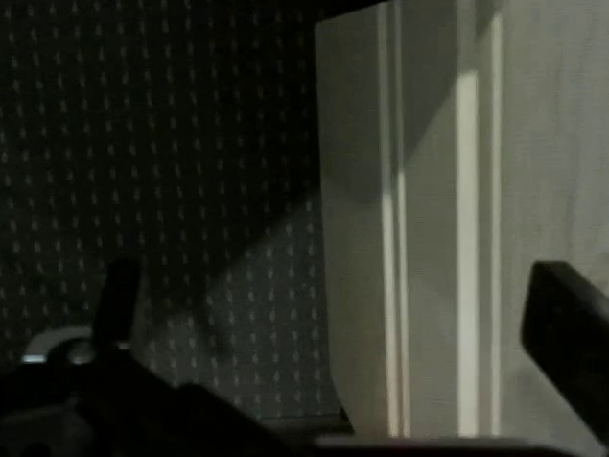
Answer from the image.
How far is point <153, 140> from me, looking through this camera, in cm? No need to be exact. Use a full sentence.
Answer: In this image, the depth of point <153, 140> is roughly 80 cm.
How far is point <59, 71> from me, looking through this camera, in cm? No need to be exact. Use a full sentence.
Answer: In this image, the depth of point <59, 71> is roughly 77 cm.
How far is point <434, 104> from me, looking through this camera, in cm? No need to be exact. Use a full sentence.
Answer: In this image, the depth of point <434, 104> is roughly 37 cm.
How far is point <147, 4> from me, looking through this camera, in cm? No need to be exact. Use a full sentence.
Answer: In this image, the depth of point <147, 4> is roughly 76 cm.
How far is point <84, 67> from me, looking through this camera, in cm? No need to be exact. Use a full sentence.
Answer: In this image, the depth of point <84, 67> is roughly 77 cm.
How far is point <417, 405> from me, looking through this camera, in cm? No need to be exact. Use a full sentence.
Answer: In this image, the depth of point <417, 405> is roughly 45 cm.
